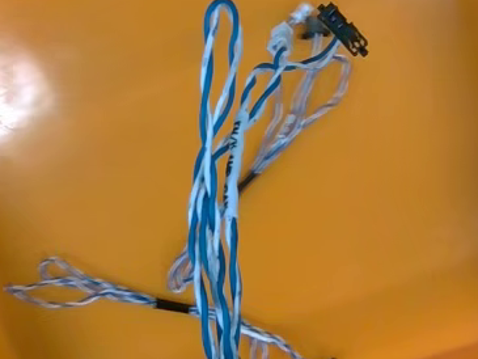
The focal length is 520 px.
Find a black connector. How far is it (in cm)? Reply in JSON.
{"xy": [329, 16], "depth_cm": 23.7}
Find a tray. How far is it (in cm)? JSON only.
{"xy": [66, 80], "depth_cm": 25.1}
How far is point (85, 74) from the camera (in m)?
0.250
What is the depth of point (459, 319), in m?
0.282
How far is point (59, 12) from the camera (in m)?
0.243
